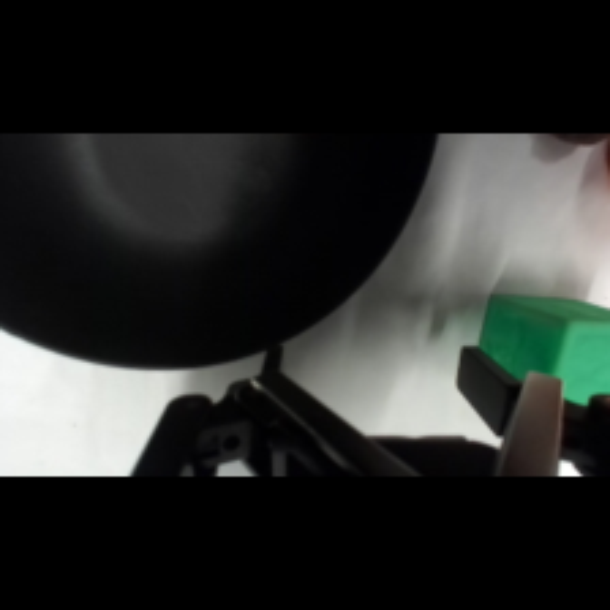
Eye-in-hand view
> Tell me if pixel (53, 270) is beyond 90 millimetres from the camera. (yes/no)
Yes.
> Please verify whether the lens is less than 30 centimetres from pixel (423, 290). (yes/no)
Yes.
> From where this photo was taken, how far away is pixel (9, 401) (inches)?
Approx. 6.9 inches.
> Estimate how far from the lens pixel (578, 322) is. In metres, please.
Approx. 0.141 metres.
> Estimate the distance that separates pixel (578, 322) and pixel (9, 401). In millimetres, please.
Approx. 281 millimetres.
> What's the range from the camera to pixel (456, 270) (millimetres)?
Approx. 184 millimetres.
